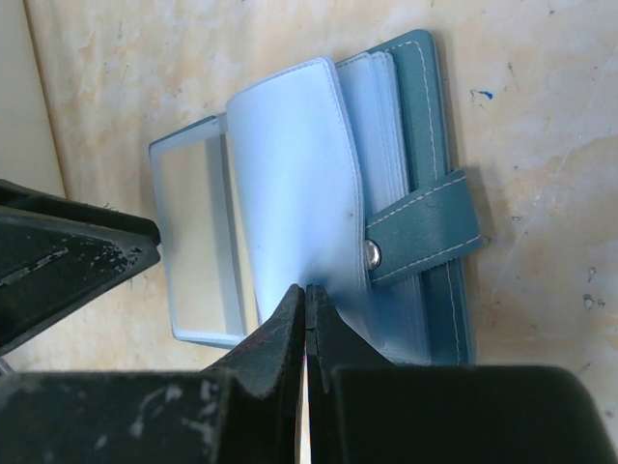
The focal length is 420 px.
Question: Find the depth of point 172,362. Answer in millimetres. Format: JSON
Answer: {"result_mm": 237}

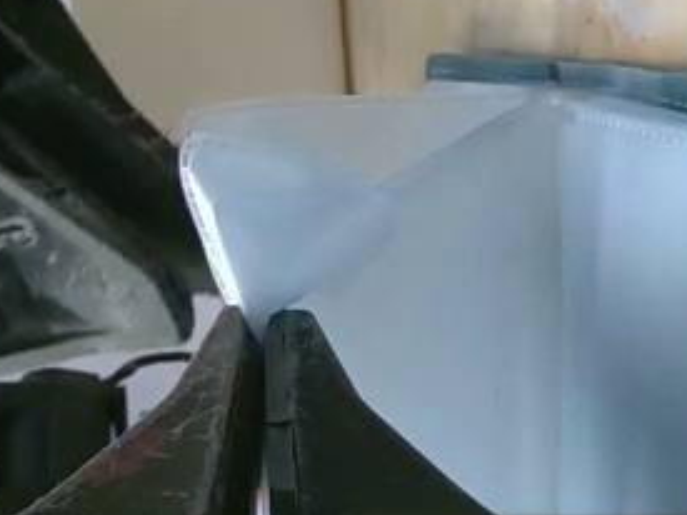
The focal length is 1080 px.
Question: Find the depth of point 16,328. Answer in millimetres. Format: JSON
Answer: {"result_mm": 206}

